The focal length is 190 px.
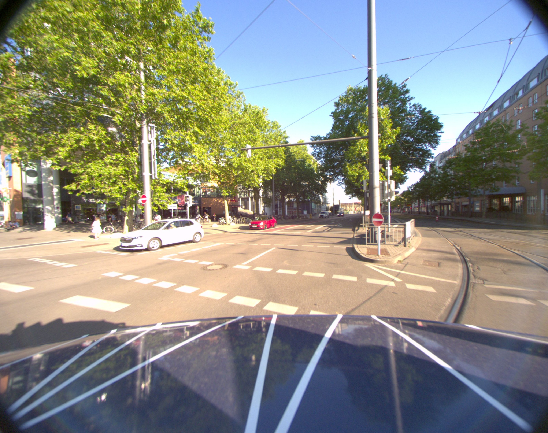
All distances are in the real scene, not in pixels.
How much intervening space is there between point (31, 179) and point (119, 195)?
97.5 feet

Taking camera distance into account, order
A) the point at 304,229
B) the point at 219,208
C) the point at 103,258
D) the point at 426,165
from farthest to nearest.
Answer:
the point at 219,208
the point at 426,165
the point at 304,229
the point at 103,258

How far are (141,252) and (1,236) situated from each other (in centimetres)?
2077

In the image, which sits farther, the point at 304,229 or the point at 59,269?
the point at 304,229

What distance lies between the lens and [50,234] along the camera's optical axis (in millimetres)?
18631

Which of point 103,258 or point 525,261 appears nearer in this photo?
point 525,261

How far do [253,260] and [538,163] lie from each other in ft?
72.1

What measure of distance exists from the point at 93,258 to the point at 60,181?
102 feet

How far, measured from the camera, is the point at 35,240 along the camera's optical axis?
46.9ft

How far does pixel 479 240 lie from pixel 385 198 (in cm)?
547

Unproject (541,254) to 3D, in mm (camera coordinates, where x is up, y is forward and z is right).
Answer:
(-1399, 7494, 10367)

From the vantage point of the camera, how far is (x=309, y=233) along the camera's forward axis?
1676cm

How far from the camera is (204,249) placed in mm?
9772

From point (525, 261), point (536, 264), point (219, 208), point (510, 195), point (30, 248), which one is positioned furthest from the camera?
point (219, 208)

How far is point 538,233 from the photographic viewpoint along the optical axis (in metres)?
13.7

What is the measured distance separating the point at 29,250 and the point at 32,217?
1131 inches

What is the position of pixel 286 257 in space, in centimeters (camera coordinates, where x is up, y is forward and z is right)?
(-154, 766, 45)

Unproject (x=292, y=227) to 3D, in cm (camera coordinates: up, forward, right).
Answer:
(-110, 2449, 222)

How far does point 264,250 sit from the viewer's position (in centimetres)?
884

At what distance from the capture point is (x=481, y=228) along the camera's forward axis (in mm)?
18572

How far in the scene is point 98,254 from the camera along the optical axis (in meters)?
9.52

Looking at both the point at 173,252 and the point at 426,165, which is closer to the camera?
the point at 173,252

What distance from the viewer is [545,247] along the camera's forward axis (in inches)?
347
